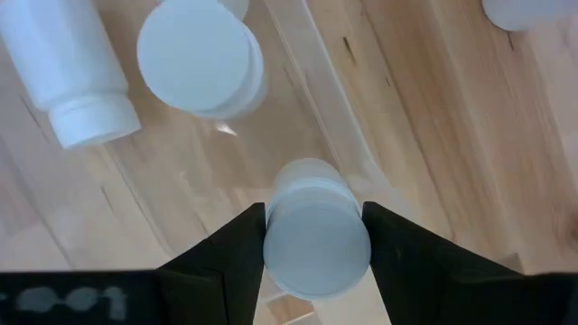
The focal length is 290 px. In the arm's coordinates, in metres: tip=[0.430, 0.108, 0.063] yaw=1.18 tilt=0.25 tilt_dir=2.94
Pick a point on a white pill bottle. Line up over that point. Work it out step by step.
White pill bottle: at (315, 236)
Spot straight below the gripper: (318, 216)
Error right in the image ≈ -0.001 m
Error up in the image ≈ -0.002 m
Image right, in the arm's axes = (cos(yaw), sin(yaw)) = (cos(1.18), sin(1.18)) = (0.381, 0.925)
Image up, in the arm's axes = (-sin(yaw), cos(yaw)) = (-0.925, 0.381)
Move = error right × image right + error up × image up = -0.001 × (0.381, 0.925) + (-0.002) × (-0.925, 0.381) = (0.001, -0.002) m
Target = tip + move = (0.430, 0.108) + (0.001, -0.002) = (0.431, 0.106) m
Distance to move = √(0.001² + (-0.002)²) = 0.002 m
Lined up to begin with (within 0.02 m)? 0.002 < 0.02, so yes
